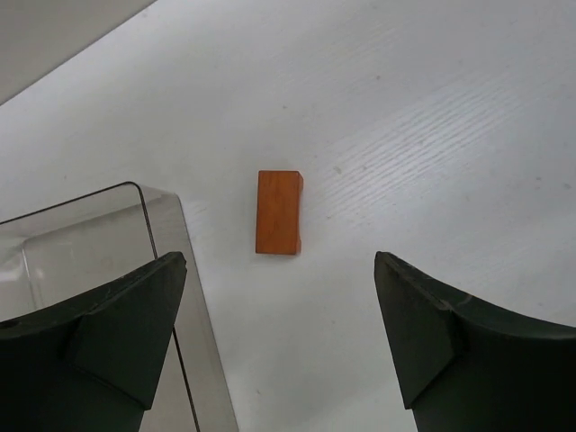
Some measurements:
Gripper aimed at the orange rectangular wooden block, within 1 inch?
No

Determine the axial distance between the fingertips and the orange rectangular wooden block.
Around 3.0 inches to go.

